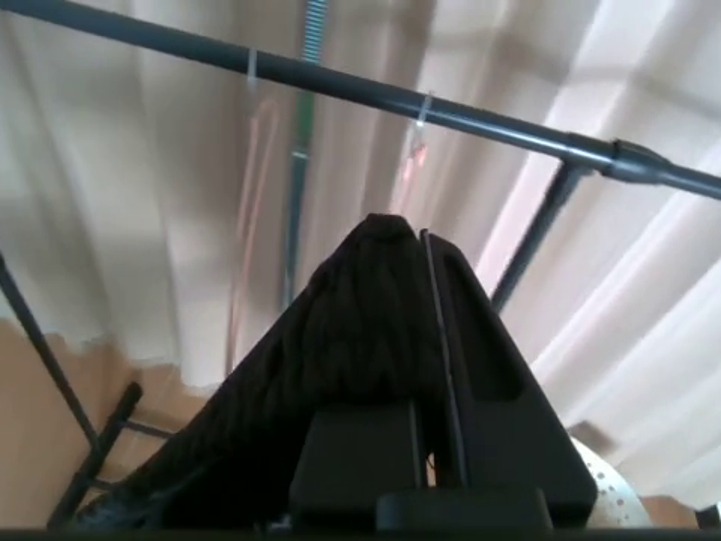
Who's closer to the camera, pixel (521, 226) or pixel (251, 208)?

pixel (521, 226)

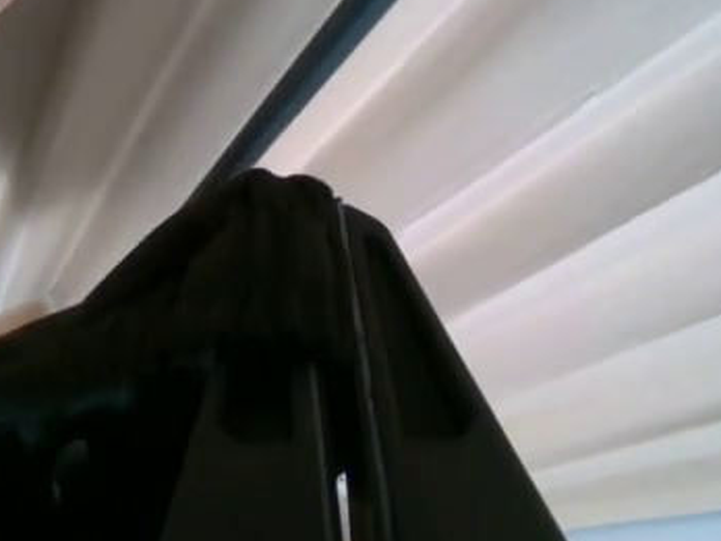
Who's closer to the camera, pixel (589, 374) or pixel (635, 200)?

pixel (635, 200)

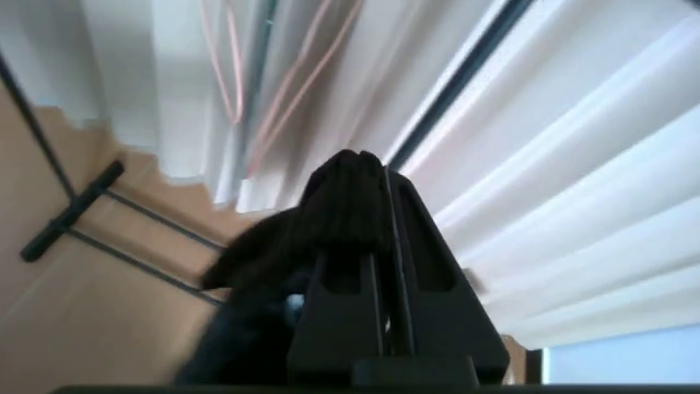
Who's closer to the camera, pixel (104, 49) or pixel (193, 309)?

pixel (104, 49)

